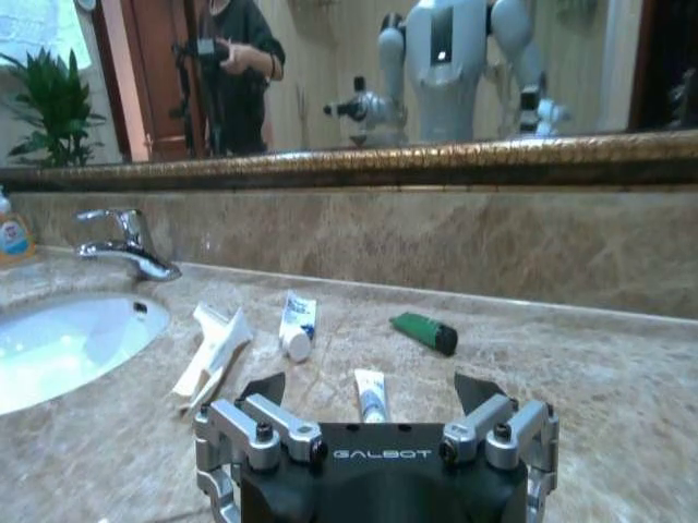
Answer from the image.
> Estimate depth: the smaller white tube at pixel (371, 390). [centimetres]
37.7 centimetres
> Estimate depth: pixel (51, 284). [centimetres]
78.7 centimetres
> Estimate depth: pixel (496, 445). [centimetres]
12.2 centimetres
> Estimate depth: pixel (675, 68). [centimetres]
117.9 centimetres
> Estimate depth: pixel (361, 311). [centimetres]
55.1 centimetres
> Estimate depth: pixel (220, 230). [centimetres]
75.3 centimetres
